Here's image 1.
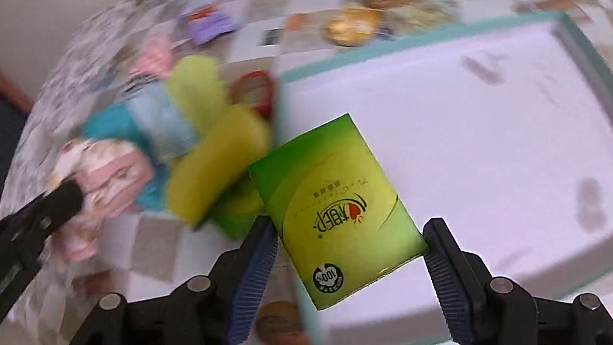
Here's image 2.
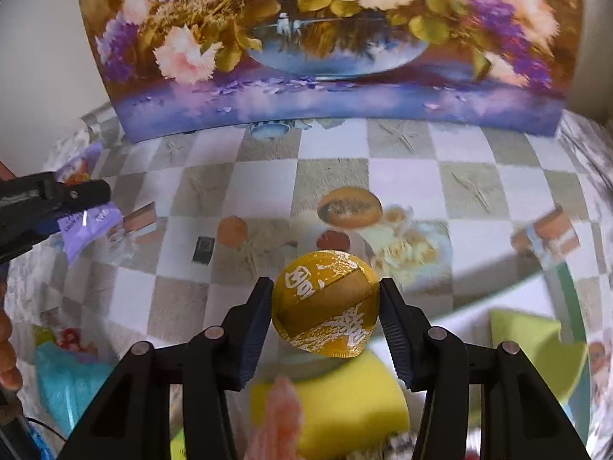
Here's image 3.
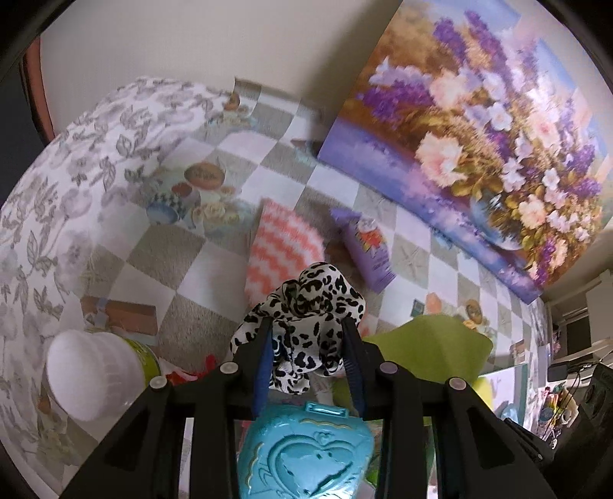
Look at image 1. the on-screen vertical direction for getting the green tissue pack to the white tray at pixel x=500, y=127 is up
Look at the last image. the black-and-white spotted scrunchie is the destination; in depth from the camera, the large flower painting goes closer
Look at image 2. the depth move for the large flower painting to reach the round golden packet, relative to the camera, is closer
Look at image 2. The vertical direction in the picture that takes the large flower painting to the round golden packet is down.
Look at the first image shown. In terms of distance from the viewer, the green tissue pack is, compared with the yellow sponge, closer.
